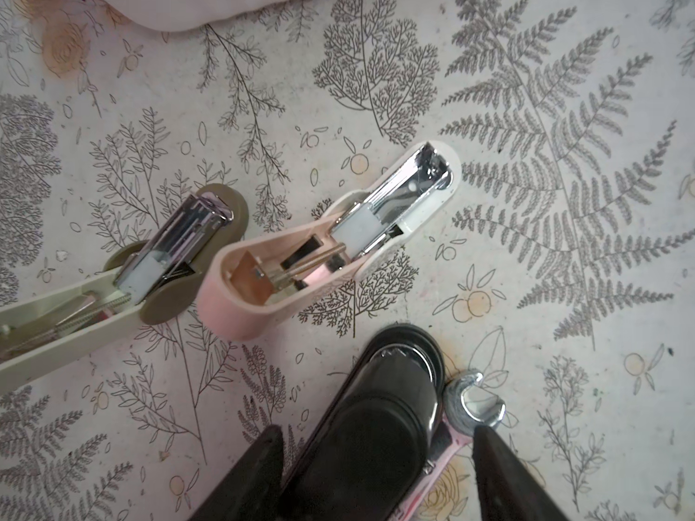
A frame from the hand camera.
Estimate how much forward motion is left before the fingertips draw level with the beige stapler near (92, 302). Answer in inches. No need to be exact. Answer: 2 inches more.
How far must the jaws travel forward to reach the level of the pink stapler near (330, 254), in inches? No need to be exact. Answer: Around 2 inches to go.
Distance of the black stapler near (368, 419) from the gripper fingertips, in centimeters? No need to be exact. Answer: About 2 centimeters straight-line.
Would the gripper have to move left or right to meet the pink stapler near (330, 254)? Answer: Left, as far as I can tell.
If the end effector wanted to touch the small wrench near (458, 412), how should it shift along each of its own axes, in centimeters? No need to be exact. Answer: Measured from the fingertips in gripper coordinates, the small wrench near (458, 412) lies 3 centimeters to the right, 3 centimeters down and 3 centimeters forward.
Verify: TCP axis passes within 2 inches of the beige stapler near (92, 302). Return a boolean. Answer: False
